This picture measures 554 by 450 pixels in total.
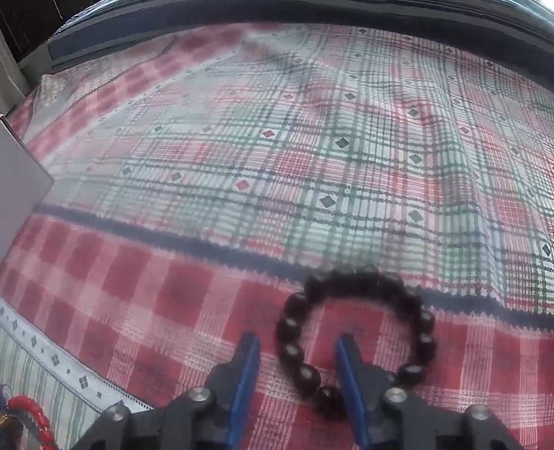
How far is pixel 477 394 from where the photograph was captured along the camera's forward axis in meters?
0.091

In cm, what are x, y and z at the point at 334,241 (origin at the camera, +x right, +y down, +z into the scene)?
(3.1, 0.9, 15.1)

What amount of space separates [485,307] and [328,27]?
0.344 m

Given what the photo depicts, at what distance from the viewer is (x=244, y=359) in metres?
0.090

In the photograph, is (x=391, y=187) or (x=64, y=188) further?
(x=64, y=188)

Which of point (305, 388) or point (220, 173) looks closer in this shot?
point (305, 388)

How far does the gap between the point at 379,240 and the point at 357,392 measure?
0.091 m

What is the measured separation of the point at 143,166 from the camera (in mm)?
208

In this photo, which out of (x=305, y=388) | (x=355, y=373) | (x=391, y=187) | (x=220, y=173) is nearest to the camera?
(x=355, y=373)

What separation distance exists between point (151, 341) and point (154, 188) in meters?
0.108

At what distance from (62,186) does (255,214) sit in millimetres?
204

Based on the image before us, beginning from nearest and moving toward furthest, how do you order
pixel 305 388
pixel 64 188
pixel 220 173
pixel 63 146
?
1. pixel 305 388
2. pixel 220 173
3. pixel 64 188
4. pixel 63 146

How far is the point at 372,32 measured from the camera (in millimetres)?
275

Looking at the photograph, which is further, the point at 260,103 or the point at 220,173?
the point at 260,103

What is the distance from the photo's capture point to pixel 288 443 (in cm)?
9.9

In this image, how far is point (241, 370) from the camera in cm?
8.5

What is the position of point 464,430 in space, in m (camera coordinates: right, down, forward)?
(0.052, 0.056, 0.051)

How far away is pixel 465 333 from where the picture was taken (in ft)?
0.358

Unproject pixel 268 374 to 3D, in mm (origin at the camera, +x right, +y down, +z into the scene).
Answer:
(-5, 68, 118)

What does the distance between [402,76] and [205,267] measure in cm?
24.6

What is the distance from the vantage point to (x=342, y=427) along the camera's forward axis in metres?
0.101

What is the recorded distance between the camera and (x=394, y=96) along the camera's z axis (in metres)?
0.216

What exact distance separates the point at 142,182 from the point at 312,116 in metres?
0.138
